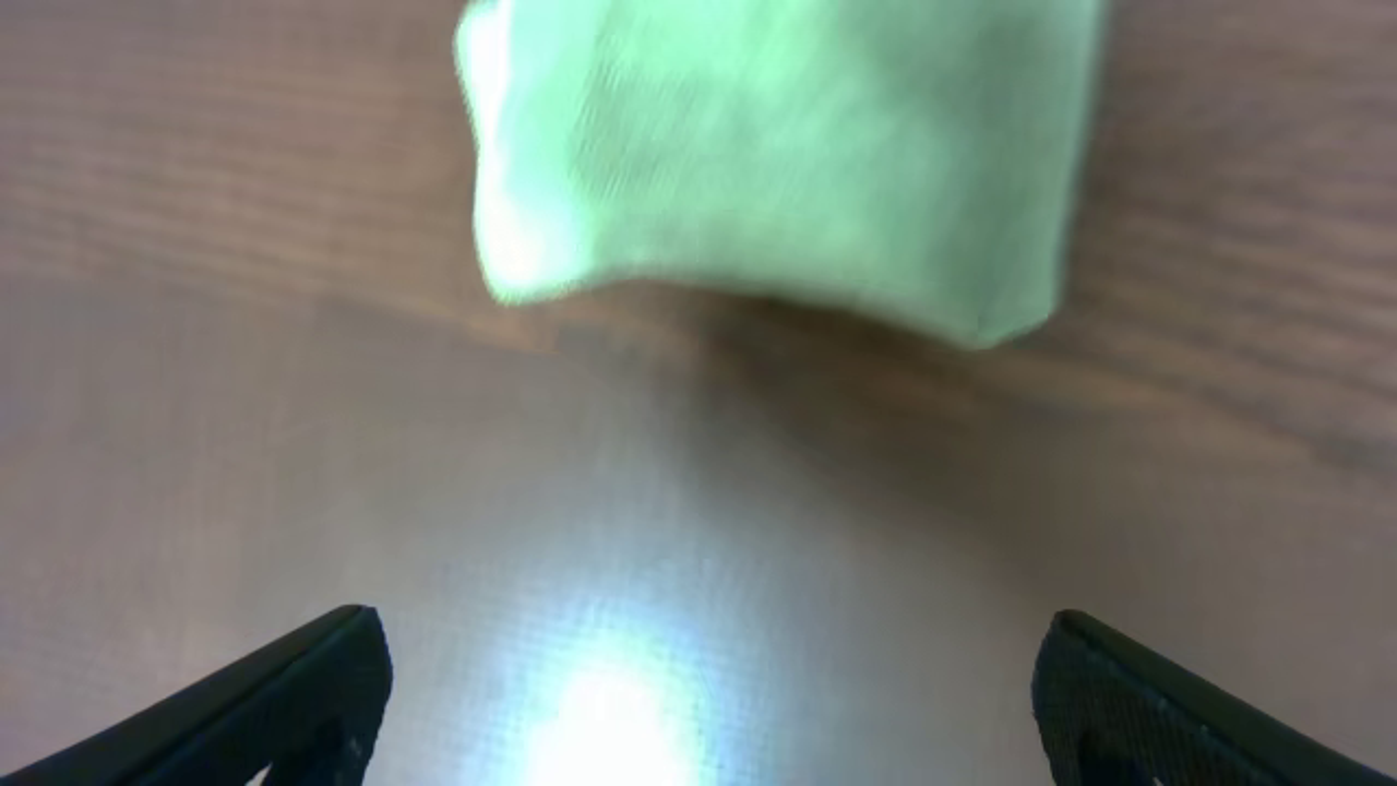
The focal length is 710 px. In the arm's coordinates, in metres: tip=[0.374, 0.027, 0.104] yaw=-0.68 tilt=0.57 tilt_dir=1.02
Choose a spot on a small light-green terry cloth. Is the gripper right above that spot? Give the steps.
Small light-green terry cloth: at (813, 151)
Where the gripper would land: (731, 549)
Error right in the picture: about 0.023 m
Error up in the picture: about 0.107 m
Picture right, in the arm's axes = (cos(yaw), sin(yaw)) = (cos(-0.68), sin(-0.68)) = (0.778, -0.629)
Picture up, in the arm's axes = (-sin(yaw), cos(yaw)) = (0.629, 0.778)
Move = error right * picture right + error up * picture up = 0.023 * (0.778, -0.629) + 0.107 * (0.629, 0.778) = (0.085, 0.069) m
New position = tip + move = (0.374, 0.027) + (0.085, 0.069) = (0.459, 0.096) m
Distance to move = sqrt(0.085^2 + 0.069^2) = 0.109 m
Lined up (within 0.02 m)? 0.109 >= 0.02, so no
